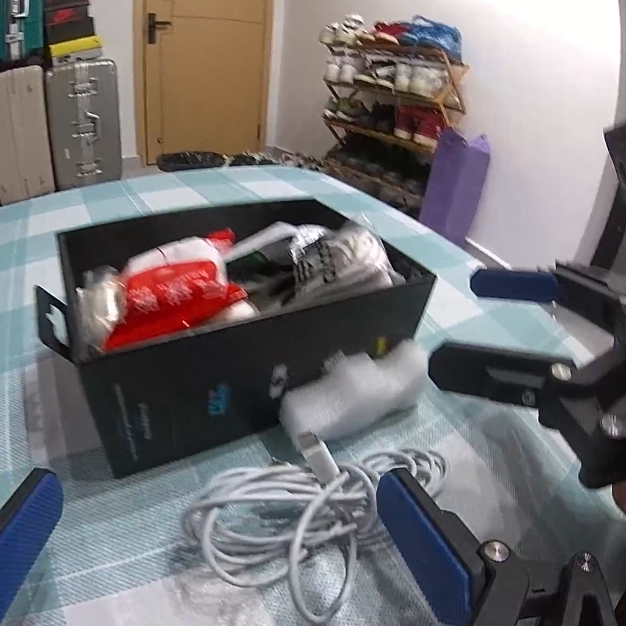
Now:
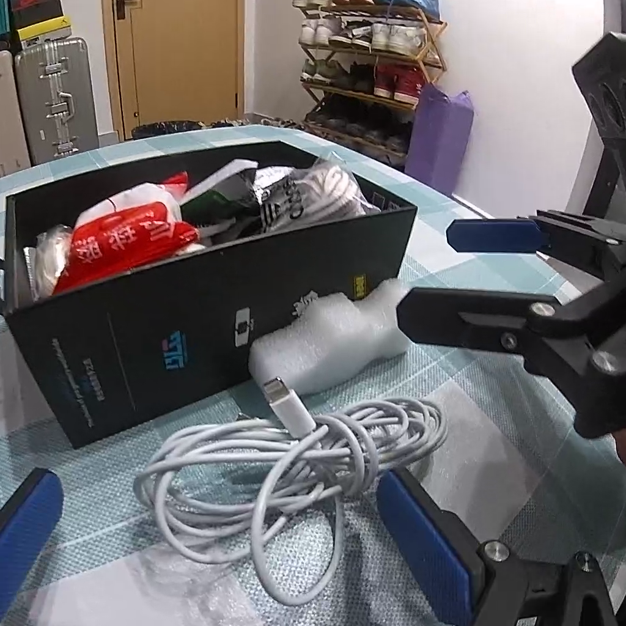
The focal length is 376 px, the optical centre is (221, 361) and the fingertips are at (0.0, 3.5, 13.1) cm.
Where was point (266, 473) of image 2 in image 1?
[297, 512]
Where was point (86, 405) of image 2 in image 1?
[134, 442]
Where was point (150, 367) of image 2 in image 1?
[194, 412]
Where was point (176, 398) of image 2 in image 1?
[211, 439]
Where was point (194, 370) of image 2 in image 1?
[231, 416]
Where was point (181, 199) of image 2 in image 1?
[226, 255]
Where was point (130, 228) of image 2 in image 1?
[186, 286]
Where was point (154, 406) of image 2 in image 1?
[192, 445]
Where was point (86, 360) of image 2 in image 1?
[141, 404]
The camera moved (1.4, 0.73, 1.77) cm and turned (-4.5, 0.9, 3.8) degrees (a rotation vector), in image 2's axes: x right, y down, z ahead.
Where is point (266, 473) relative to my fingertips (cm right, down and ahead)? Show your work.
In image 1: (297, 512)
Lens distortion: too large to triangulate
Depth by eye: about 14.0 cm
Right of the camera = (x - centre x) * depth / focal length = (266 - 221) * 14.0 / 376 = 1.7 cm
Down from the camera = (y - centre y) * depth / focal length = (473 - 361) * 14.0 / 376 = 4.2 cm
Offset = (right, down, depth) - fingertips = (1.7, 4.2, 14.0) - (0.0, 3.5, 13.1) = (1.7, 0.7, 0.9) cm
Between the fingers? maybe
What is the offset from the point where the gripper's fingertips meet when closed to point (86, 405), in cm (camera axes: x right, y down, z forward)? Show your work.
In image 1: (134, 442)
Lens distortion: small
Corrected for the turn = (134, 442) rotated by (4.5, -0.9, -3.8) degrees = (134, 417)
Shift in x = 134 - 86 = 48 px
Pixels from centre = 134 - 221 = -87 px
Depth = (focal length * move right - pixels from centre * move ahead) / shift = (376 * 1.4 - (-87) * 1.77) / 48 = (526.4 - (-153.99)) / 48 = 680.39 / 48 = 14.2 cm
Right of the camera: about -5.4 cm
Down from the camera: about 1.7 cm
Offset = (right, down, depth) - fingertips = (-5.4, 1.7, 14.2) - (0.0, 3.5, 13.1) = (-5.4, -1.8, 1.1) cm
Between the fingers? no
